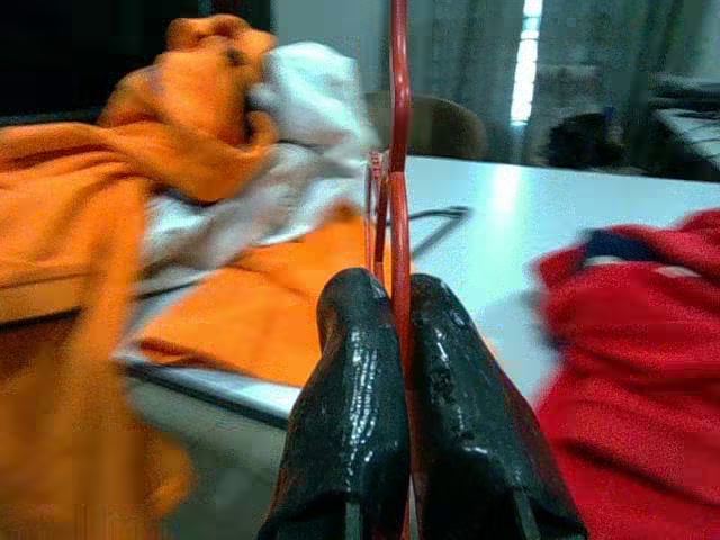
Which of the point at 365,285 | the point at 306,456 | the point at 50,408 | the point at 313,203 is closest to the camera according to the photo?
the point at 306,456

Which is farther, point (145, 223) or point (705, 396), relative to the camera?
point (145, 223)

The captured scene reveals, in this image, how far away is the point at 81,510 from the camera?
0.29 meters

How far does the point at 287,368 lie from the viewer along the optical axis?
0.26m

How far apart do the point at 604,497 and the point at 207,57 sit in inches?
15.80

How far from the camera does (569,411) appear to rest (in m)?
0.20

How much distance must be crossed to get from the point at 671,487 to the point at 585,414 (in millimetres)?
37

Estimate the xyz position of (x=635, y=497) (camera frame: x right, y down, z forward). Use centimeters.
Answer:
(10.1, 8.7, 16.3)

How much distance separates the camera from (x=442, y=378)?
6.5 centimetres

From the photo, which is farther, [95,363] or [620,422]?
[95,363]

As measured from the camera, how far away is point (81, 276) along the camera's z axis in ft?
0.92

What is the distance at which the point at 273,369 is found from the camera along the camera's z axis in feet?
0.85

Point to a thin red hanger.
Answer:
[397, 146]

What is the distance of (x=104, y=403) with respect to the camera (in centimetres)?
27.5

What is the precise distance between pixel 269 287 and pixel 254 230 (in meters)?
0.07

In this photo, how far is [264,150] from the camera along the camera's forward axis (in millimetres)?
362

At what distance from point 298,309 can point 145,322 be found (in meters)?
0.11

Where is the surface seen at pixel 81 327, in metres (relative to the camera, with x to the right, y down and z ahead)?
(-0.171, 0.041, 0.278)
